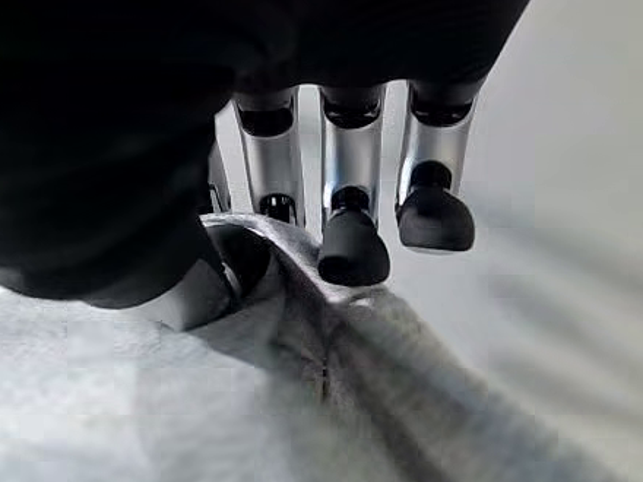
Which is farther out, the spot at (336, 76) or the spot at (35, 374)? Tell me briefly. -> Farther: the spot at (35, 374)
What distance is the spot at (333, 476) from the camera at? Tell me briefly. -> It's roughly 9.4 cm from the lens.
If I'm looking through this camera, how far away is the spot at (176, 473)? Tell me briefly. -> It's roughly 9.7 cm from the lens.
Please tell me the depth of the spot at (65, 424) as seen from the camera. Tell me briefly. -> Roughly 10.3 cm from the viewpoint.
